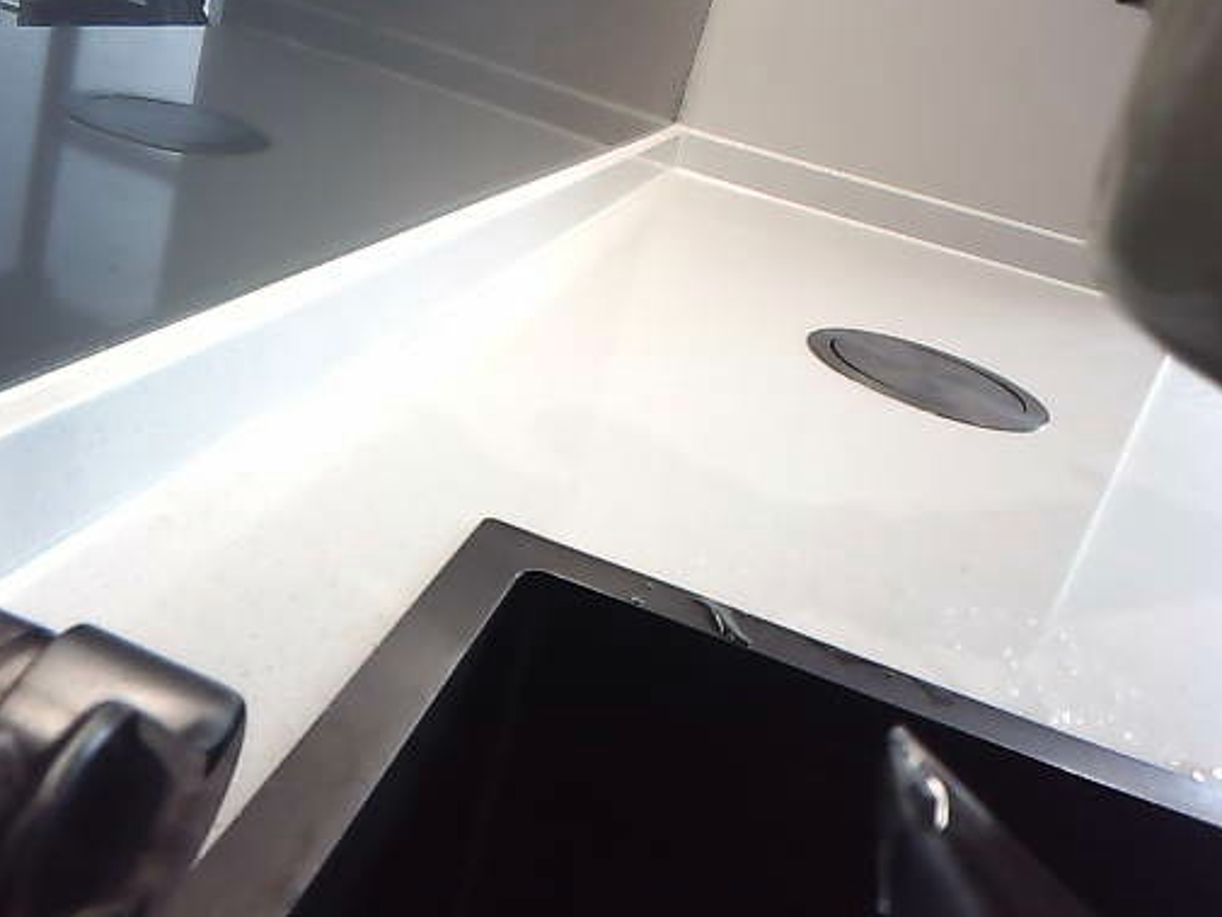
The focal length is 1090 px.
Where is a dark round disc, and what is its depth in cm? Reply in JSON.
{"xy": [935, 383], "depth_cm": 76.0}
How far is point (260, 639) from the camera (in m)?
0.33
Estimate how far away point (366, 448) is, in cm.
46.4
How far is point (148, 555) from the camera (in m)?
0.35
